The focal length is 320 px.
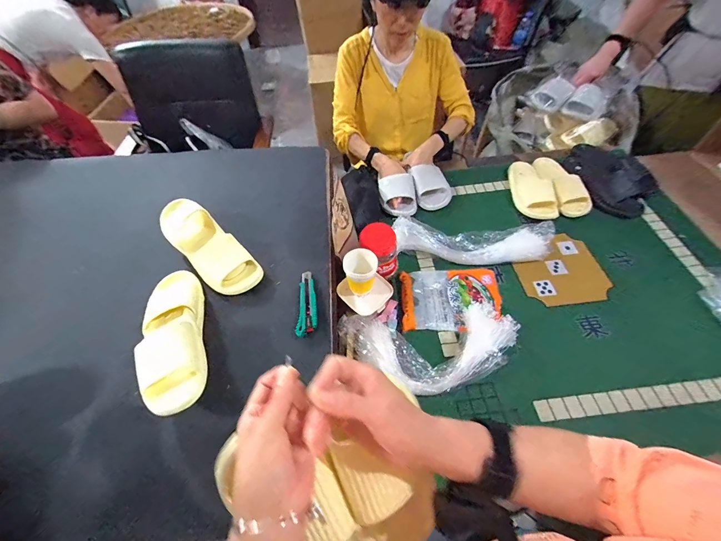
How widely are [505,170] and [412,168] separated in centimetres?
36.0

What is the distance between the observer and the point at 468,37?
2.070 metres

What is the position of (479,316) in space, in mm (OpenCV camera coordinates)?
(264, 102, 705)

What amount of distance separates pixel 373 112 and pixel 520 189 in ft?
1.776

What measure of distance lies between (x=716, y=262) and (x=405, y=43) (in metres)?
1.029

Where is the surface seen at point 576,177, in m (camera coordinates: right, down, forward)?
(0.643, -0.277, 0.943)

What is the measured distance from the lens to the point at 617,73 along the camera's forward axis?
115.8 centimetres

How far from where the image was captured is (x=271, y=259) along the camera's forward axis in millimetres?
750

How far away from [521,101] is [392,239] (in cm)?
92.4

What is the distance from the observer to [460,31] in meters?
2.074

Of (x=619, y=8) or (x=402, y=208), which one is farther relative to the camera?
(x=619, y=8)

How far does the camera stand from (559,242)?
0.858 metres

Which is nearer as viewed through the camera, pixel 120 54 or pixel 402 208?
pixel 402 208

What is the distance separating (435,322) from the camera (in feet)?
2.448

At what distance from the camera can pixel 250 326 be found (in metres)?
0.650

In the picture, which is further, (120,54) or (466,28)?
(466,28)

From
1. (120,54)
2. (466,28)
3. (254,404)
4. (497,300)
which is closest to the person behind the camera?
(254,404)

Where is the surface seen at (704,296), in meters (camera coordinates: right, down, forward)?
(0.787, 0.060, 0.725)

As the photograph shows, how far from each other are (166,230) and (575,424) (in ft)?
3.134

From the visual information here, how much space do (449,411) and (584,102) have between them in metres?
1.121

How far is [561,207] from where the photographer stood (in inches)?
36.94

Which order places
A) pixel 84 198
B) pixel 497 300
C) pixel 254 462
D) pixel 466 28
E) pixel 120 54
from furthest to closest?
1. pixel 466 28
2. pixel 120 54
3. pixel 84 198
4. pixel 497 300
5. pixel 254 462

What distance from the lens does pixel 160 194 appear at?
104.3 cm
